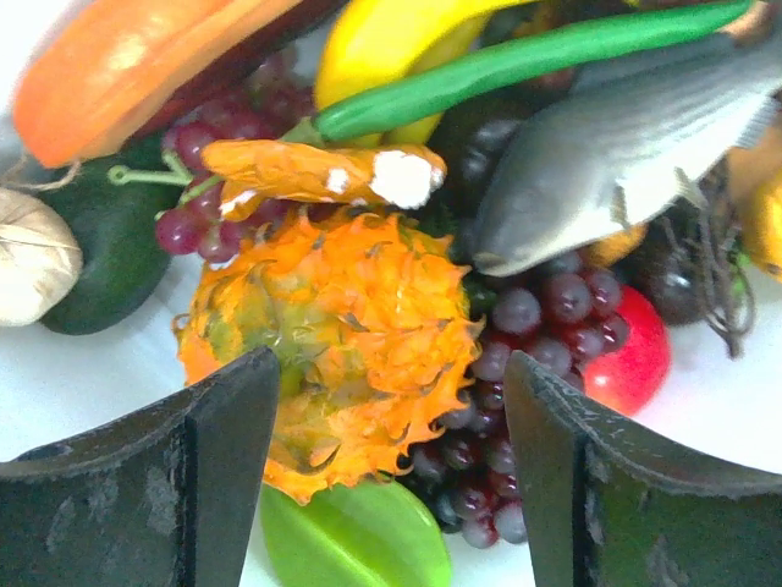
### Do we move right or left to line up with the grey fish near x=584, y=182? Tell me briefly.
Right for the grey fish near x=584, y=182.

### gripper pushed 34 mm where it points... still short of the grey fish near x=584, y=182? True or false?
true

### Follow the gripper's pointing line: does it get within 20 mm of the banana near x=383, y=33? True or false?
false

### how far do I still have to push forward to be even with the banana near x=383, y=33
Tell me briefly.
106 mm in the pointing direction.

